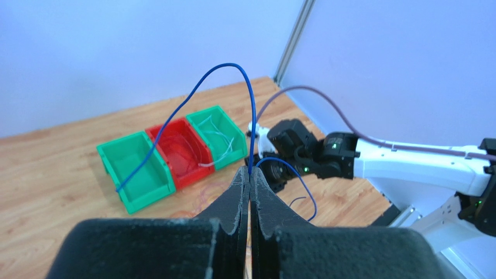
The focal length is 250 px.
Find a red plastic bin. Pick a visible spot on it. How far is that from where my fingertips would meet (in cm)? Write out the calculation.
Where the fingertips would meet: pixel (250, 174), depth ≈ 14.9 cm
Red plastic bin: pixel (183, 149), depth ≈ 75.6 cm
Forward = object depth − fingertip depth = 75.6 − 14.9 = 60.7 cm
Right of the fingertips ≈ -20.4 cm
Down from the fingertips ≈ 0.5 cm
Straight-line distance = √(forward² + right² + down²) = √(60.7² + (-20.4)² + 0.5²) = 64.0 cm
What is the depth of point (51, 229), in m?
0.540
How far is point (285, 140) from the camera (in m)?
0.470
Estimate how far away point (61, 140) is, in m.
0.675
